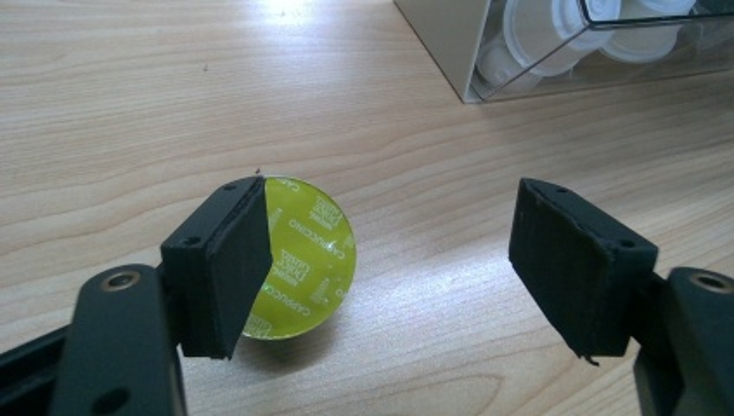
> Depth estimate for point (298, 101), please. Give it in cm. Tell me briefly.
Looks like 21.7 cm.
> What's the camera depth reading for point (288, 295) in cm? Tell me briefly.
About 12.2 cm.
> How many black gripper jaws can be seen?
Two
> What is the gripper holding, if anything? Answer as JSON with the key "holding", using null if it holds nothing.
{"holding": null}
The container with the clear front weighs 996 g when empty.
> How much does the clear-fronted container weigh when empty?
996 g
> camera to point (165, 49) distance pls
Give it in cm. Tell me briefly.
22.7 cm from the camera.
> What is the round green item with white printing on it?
A cappuccino coffee capsule
